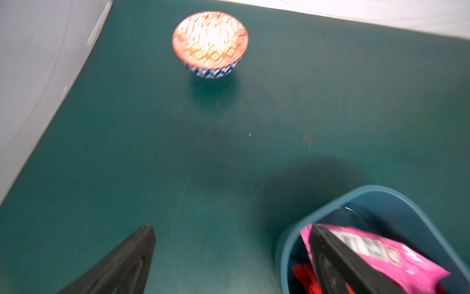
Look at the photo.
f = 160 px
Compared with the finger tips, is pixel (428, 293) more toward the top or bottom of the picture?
Bottom.
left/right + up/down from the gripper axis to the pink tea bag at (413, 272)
0.164 m right and 0.077 m down.
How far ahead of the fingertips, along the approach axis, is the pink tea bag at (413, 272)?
About 0.021 m.
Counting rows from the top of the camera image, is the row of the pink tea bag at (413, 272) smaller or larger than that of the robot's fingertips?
Larger.
